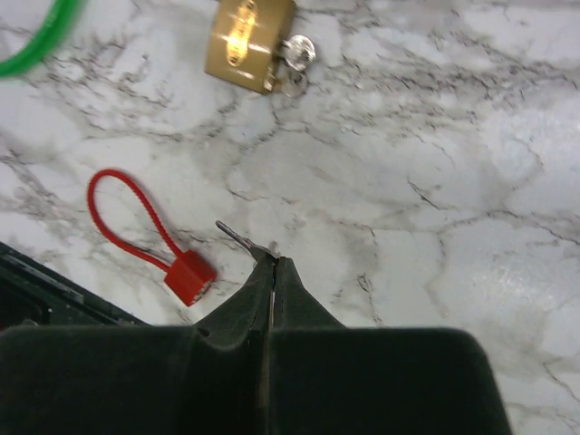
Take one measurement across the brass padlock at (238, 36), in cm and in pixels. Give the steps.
Real size ≈ 4.6 cm
Endpoints: (212, 30), (282, 48)
Size in pixels = √((282 - 212)² + (48 - 30)²) = 72 px
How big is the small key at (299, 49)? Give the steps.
Real size ≈ 2.2 cm
Endpoints: (298, 34), (301, 70)
Size in pixels = √((301 - 298)² + (70 - 34)²) = 36 px
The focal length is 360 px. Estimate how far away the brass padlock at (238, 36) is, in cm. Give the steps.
Depth = focal length · real size / size in pixels = 360 · 4.6 / 72 = 23.0 cm
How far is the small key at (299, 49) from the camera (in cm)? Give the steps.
Depth = focal length · real size / size in pixels = 360 · 2.2 / 36 = 22.0 cm
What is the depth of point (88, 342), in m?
0.03
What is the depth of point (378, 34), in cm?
20.5
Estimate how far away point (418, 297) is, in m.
0.23
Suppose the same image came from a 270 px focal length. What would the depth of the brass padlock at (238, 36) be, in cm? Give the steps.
Depth = focal length · real size / size in pixels = 270 · 4.6 / 72 = 17.2 cm
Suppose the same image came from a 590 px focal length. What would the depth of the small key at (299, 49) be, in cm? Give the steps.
Depth = focal length · real size / size in pixels = 590 · 2.2 / 36 = 36.1 cm
